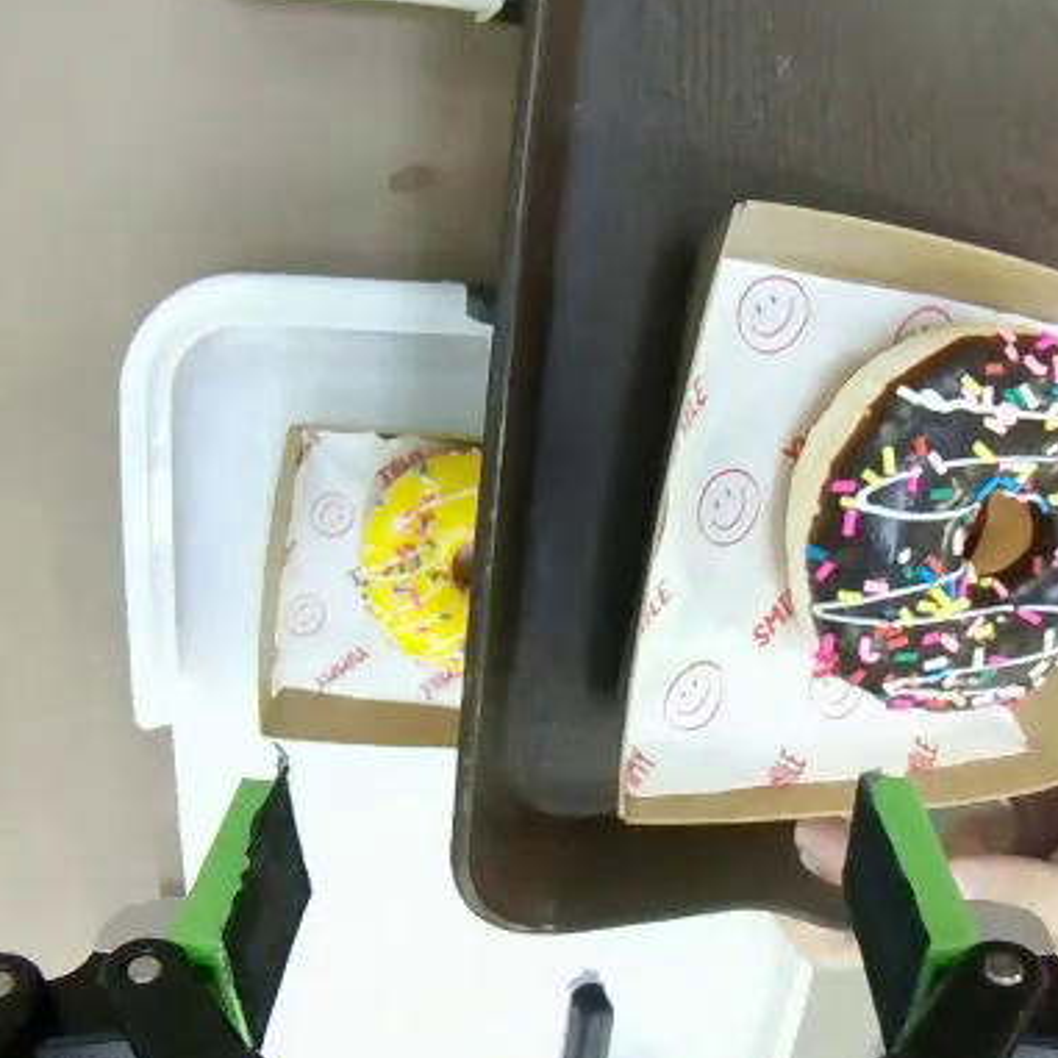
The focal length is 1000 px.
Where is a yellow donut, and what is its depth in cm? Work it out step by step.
Pixel: (420, 529)
Endpoints: (409, 653), (426, 459)
Apparent size = √((426 - 409)² + (653 - 459)²) = 195 px
True size ≈ 7.8 cm
Distance = focal length · true size / apparent size = 1000 · 7.8 / 195 = 40.0 cm
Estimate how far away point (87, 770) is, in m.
0.405
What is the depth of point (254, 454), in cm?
37.9
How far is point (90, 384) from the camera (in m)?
0.359
